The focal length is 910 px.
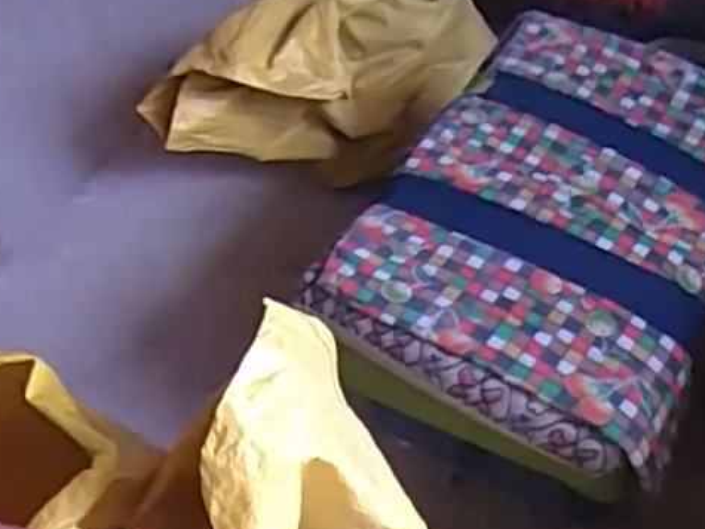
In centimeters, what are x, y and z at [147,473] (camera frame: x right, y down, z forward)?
(-13.2, 13.5, 57.8)

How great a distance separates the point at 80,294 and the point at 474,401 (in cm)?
66.9

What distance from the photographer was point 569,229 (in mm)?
774

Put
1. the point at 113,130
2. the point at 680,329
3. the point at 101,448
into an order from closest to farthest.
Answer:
the point at 101,448 < the point at 680,329 < the point at 113,130

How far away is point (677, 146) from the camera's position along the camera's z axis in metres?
0.85

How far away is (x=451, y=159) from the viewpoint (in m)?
0.84

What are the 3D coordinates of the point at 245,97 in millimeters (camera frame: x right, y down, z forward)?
(-125, -195, 1088)

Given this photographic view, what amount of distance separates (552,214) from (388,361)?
7.89 inches

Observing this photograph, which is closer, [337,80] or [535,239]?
[535,239]

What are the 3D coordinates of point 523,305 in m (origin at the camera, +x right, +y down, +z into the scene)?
(0.137, 0.034, 0.724)

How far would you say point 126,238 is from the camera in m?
1.20

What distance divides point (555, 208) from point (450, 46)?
47.9 cm

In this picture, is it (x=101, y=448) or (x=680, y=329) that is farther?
(x=680, y=329)

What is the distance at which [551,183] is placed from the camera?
80.7 centimetres

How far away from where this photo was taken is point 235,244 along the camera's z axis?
121.1 cm

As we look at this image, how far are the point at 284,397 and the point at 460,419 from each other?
292mm

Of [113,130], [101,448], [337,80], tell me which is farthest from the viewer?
[113,130]

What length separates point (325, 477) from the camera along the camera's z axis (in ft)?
1.50

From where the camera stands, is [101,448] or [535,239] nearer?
[101,448]

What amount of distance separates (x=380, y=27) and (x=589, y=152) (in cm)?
40.1

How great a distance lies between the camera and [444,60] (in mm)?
1196

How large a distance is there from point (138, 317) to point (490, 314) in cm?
60.5

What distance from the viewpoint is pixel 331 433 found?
18.54 inches
